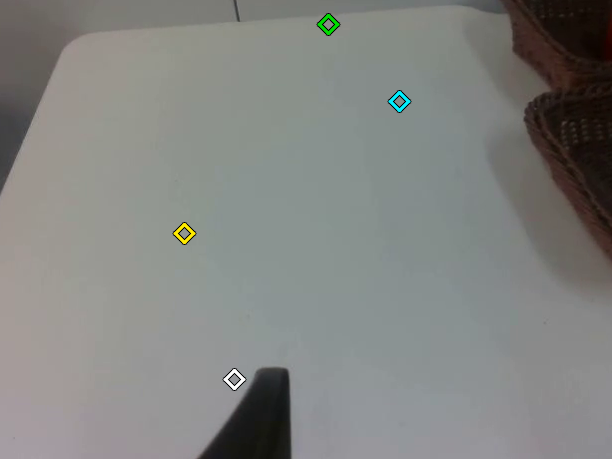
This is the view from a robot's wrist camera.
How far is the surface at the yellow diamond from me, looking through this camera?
approximately 54.1 centimeters
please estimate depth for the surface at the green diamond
approximately 74.5 centimeters
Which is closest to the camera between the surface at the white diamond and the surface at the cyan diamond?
the surface at the white diamond
